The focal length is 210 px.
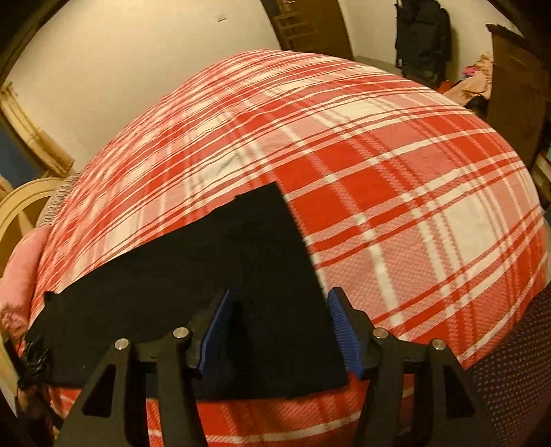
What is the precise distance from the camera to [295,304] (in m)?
0.121

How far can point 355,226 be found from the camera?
0.135 m

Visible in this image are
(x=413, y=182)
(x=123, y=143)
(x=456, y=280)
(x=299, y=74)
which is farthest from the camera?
(x=123, y=143)

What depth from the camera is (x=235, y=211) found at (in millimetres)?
168

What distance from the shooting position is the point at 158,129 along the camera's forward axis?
17.53 inches

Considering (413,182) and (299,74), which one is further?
(299,74)

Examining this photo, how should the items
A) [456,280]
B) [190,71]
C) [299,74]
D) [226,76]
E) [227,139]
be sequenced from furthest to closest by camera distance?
[190,71] → [226,76] → [299,74] → [227,139] → [456,280]

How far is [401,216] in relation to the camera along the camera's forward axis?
0.127m

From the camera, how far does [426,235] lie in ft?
0.384

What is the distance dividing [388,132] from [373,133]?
0.052 ft

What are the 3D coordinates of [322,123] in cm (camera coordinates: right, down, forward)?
(4.7, -12.1, 19.9)

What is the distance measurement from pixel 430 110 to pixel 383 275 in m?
0.211

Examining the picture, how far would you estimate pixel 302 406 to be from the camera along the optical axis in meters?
0.099

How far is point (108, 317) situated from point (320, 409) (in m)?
0.210

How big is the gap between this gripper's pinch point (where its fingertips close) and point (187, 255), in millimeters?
86

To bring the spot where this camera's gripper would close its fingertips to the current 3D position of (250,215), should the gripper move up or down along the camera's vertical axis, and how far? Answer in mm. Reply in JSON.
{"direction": "up", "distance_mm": 53}

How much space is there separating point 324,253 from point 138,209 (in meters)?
0.260

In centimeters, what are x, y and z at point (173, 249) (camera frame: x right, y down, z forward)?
(-9.5, 1.1, 17.4)

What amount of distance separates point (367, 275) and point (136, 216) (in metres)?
0.284

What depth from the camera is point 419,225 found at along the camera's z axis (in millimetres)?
121

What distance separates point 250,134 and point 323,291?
0.205 metres

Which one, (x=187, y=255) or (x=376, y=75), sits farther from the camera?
(x=376, y=75)

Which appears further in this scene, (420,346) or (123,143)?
(123,143)

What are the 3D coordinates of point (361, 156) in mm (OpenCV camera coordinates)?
(71, -67, 159)

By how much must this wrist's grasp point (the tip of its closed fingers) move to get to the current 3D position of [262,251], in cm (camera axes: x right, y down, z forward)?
(-1.2, -2.7, 1.3)

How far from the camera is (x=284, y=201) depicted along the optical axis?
0.162 m

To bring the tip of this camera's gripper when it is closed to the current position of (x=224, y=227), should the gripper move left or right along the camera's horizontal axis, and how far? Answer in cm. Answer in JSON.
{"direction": "left", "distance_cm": 4.3}
